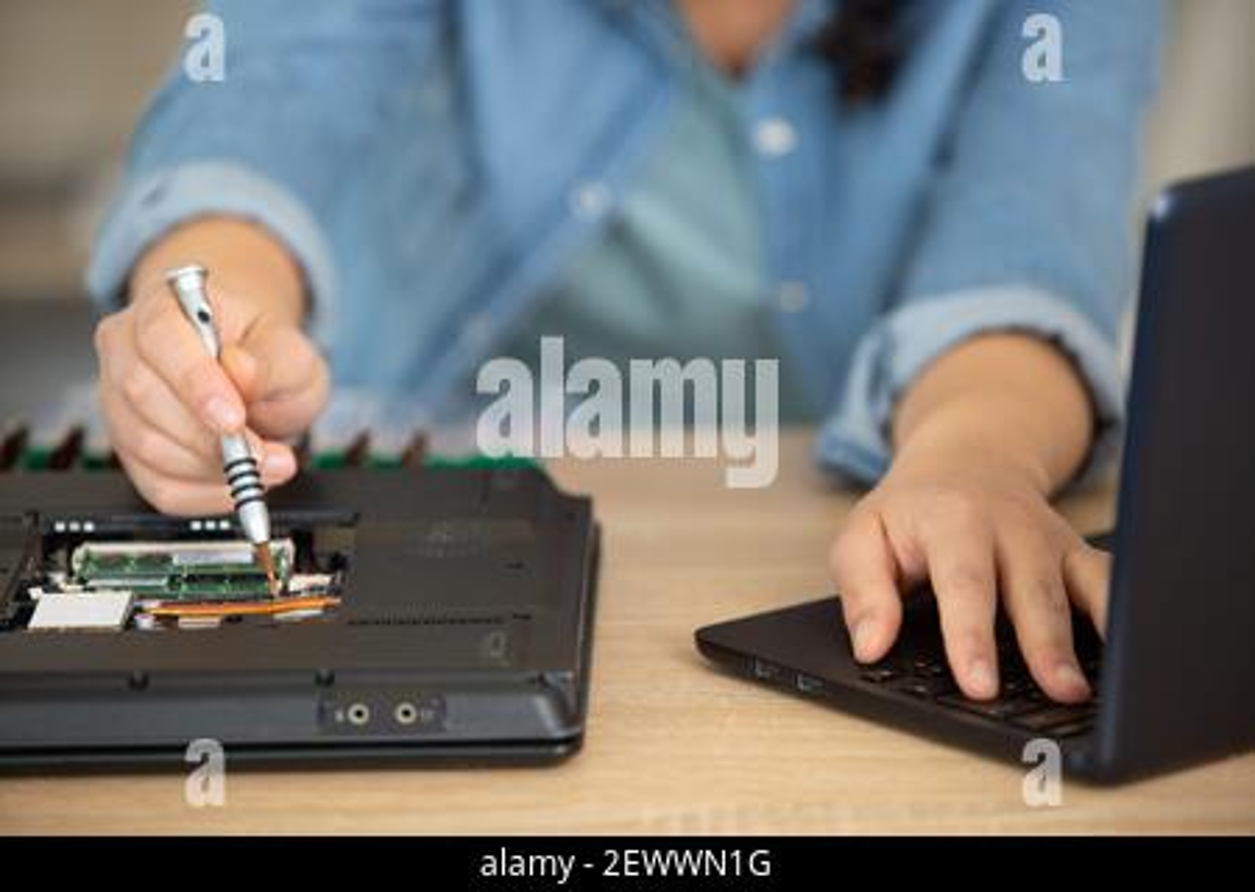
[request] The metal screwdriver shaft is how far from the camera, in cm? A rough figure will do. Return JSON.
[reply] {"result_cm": 113}
